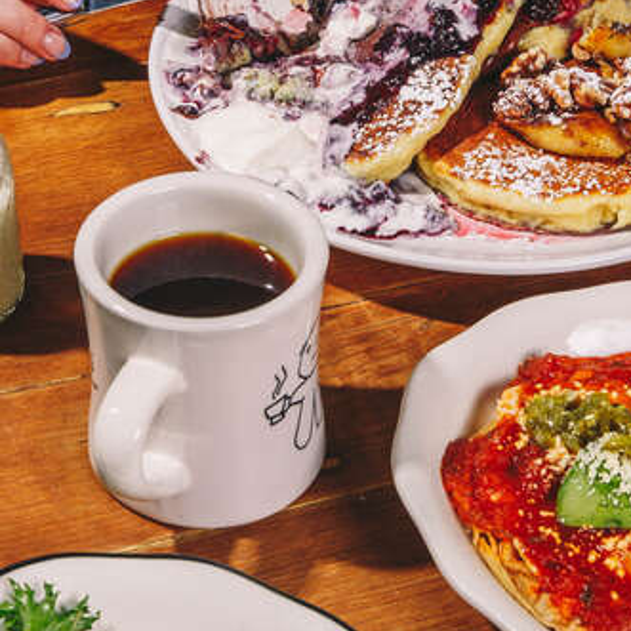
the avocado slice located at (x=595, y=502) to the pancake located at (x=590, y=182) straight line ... 0.189 m
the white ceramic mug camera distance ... 0.591 m
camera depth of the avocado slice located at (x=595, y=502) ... 0.595 m
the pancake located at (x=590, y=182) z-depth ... 0.753 m
